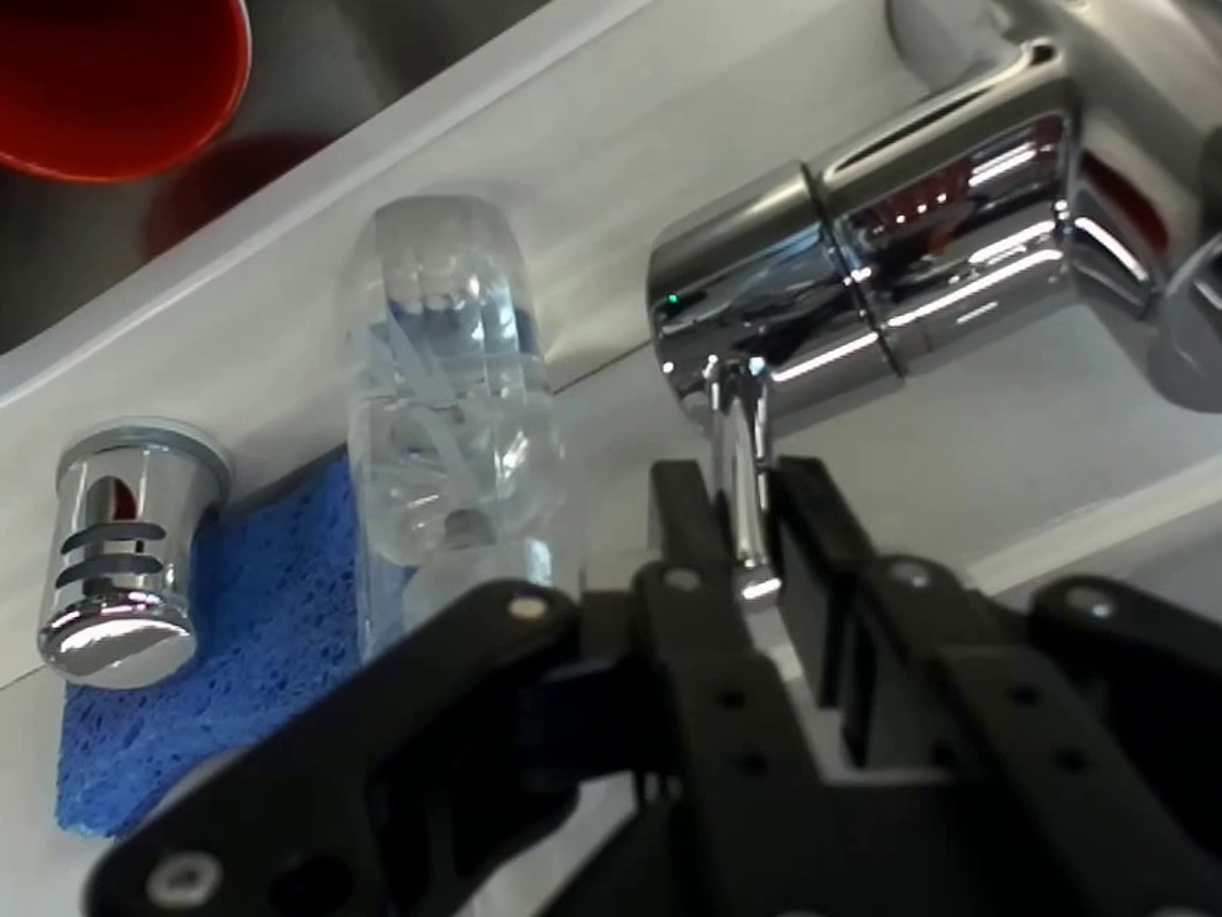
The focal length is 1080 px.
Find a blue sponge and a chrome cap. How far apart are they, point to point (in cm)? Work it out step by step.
Blue sponge: pixel (247, 653), depth ~ 27.1 cm
Chrome cap: pixel (132, 548), depth ~ 26.5 cm
Difference in the image plane ~ 3.8 cm
Depth difference = 27.1 - 26.5 = 0.6 cm
Total distance = sqrt(difference in the image plane**2 + depth difference**2) = sqrt(3.8**2 + 0.6**2) = 3.8 cm
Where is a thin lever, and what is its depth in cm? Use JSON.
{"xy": [741, 452], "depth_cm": 17.2}
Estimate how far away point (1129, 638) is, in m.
0.11
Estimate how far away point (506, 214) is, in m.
0.26
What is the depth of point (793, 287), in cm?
19.3
